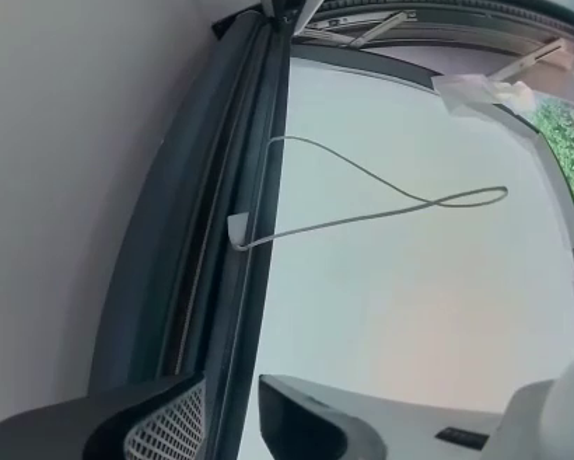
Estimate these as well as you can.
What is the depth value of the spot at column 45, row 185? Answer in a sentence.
The spot at column 45, row 185 sits 10.7 cm from the camera.
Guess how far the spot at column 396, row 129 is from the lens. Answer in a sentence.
The range from the camera to the spot at column 396, row 129 is 36.6 cm.
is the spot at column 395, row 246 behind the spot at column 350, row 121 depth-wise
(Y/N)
N
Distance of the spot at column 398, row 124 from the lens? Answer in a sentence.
The depth of the spot at column 398, row 124 is 37.5 cm.
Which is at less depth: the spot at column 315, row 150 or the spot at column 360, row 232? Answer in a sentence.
Comparing the spot at column 315, row 150 with the spot at column 360, row 232, the nearer to the camera is the spot at column 360, row 232.
